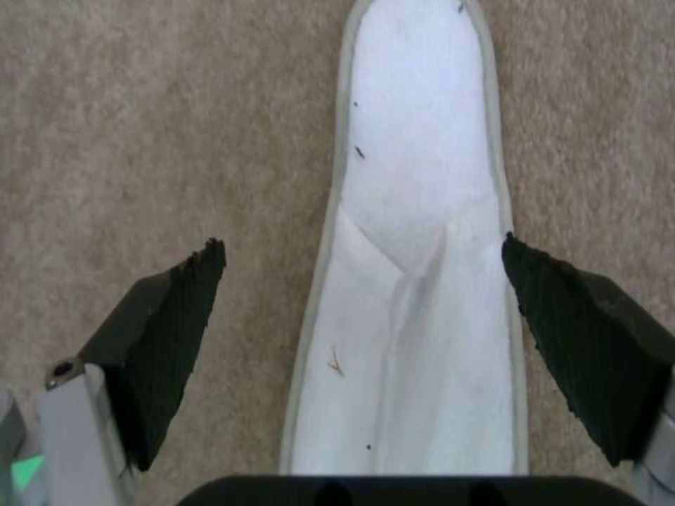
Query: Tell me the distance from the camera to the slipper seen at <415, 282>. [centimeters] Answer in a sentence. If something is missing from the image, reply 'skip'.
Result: From where the picture was taken, the slipper seen at <415, 282> is about 15.3 cm away.
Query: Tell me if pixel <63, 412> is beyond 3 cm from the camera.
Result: Yes.
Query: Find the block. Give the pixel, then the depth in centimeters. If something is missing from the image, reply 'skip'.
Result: skip
